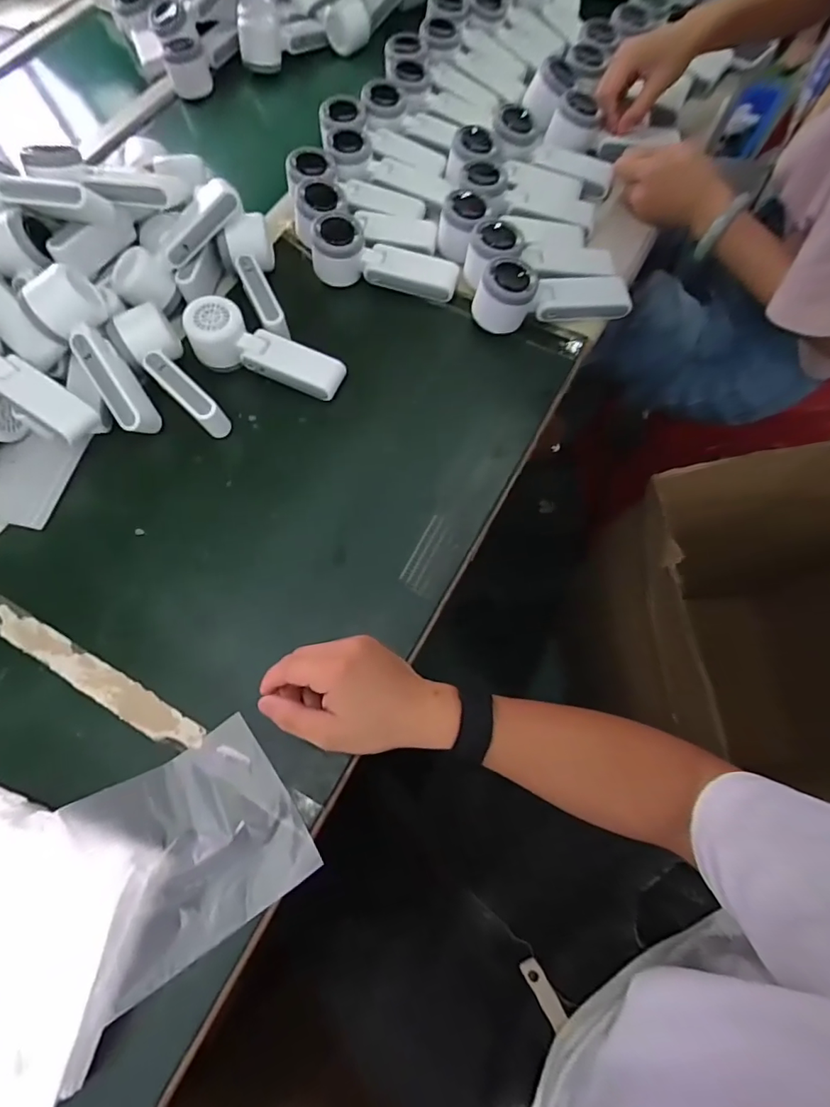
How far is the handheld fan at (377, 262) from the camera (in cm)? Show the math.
Edges: (312, 230), (453, 297)
True size: about 17.8 cm
Apparent size = sqrt((453 - 312)^2 + (297 - 230)^2) = 156 px
Focal length: about 500 px
Depth = focal length * true size / apparent size = 500 * 17.8 / 156 = 57.1 cm
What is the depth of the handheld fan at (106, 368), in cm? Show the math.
Edges: (40, 274), (162, 427)
True size: about 19.3 cm
Apparent size = sqrt((162 - 40)^2 + (427 - 274)^2) = 196 px
Depth = focal length * true size / apparent size = 500 * 19.3 / 196 = 49.2 cm
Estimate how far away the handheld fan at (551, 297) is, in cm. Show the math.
Edges: (470, 305), (623, 282)
True size: about 16.4 cm
Apparent size = sqrt((623 - 470)^2 + (305 - 282)^2) = 155 px
Depth = focal length * true size / apparent size = 500 * 16.4 / 155 = 52.9 cm
